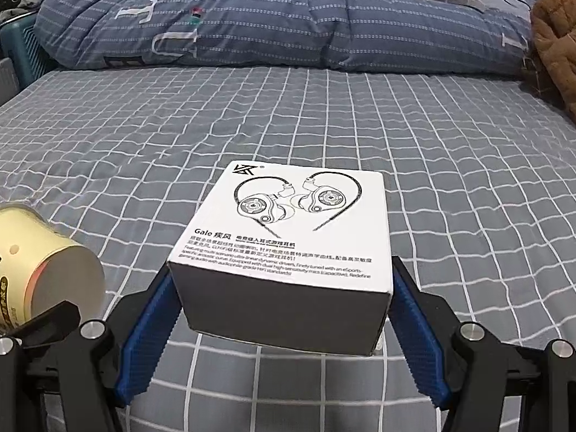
Measured side to side, is the white earphone box larger than 7 inches?
no
Tell me the distance between the camera and the grey checked sheet @ (540, 236). Report lengths in inches. Roughly is fine. Say it as you would aloud.
thirteen inches
What is the depth value of the blue duvet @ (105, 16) (inches)? Roughly is fine. Say it as you would aloud.
thirty-five inches
